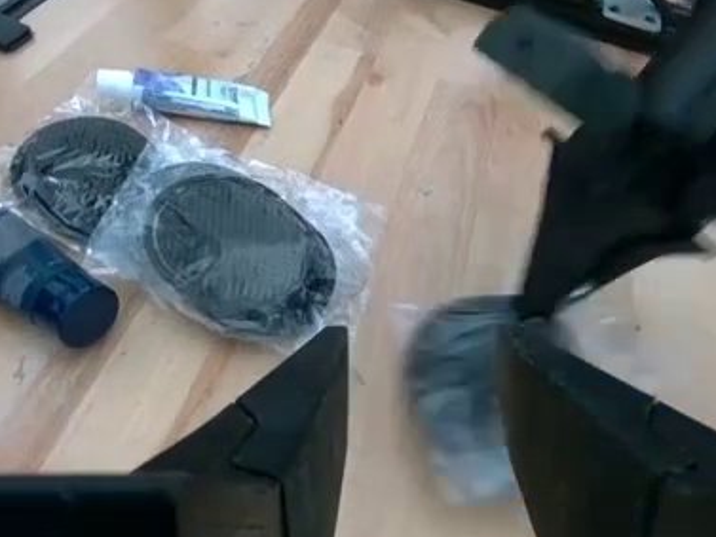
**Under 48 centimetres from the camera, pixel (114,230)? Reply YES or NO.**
YES

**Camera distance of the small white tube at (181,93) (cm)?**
35.4

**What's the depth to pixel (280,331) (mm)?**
280

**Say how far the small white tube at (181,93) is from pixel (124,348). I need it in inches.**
6.4

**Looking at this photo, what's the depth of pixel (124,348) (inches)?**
10.5

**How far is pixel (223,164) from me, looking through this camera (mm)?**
326

